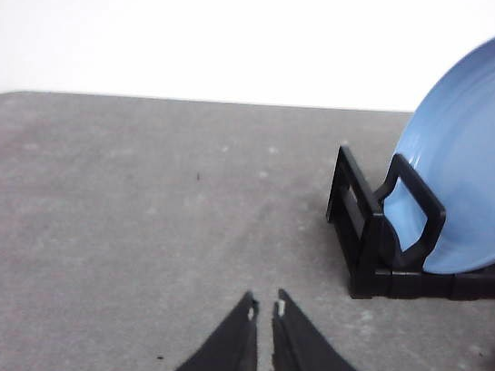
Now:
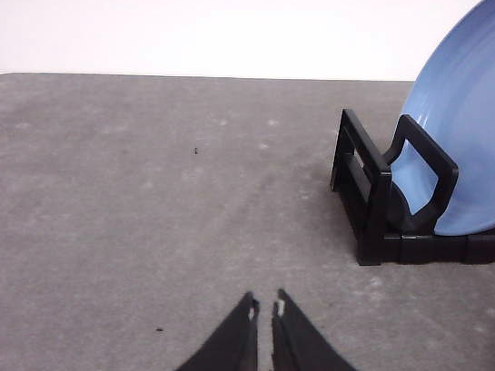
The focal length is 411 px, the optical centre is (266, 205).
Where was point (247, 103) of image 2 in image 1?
[249, 130]
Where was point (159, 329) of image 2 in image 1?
[159, 357]
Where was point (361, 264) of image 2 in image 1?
[353, 297]
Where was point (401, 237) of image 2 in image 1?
[392, 273]
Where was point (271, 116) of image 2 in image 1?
[271, 144]
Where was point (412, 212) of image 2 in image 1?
[403, 249]
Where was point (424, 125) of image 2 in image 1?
[416, 165]
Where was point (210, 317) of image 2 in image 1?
hidden
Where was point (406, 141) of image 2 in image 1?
[399, 178]
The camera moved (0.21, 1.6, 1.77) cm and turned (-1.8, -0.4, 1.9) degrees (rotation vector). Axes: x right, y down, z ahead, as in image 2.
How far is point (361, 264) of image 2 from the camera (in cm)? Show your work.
Same point in image 1: (353, 297)
Lens distortion: small
With the camera's turn undone = (353, 297) rotated by (1.8, 0.4, -1.9) degrees = (358, 281)
Shift in y = 281 - 264 = 17 px
Pixels from centre = 281 - 205 = 76 px
Depth = (focal length * move down - pixels from centre * move ahead) / shift = (411 * 1.6 - 76 * 1.77) / 17 = (657.6 - 134.52) / 17 = 523.08 / 17 = 30.8 cm
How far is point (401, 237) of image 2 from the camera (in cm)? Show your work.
Same point in image 1: (392, 273)
Lens distortion: small
With the camera's turn undone = (392, 273) rotated by (1.8, 0.4, -1.9) degrees = (397, 256)
Shift in y = 256 - 237 = 19 px
Pixels from centre = 256 - 205 = 51 px
Depth = (focal length * move down - pixels from centre * move ahead) / shift = (411 * 1.6 - 51 * 1.77) / 19 = (657.6 - 90.27) / 19 = 567.33 / 19 = 29.9 cm
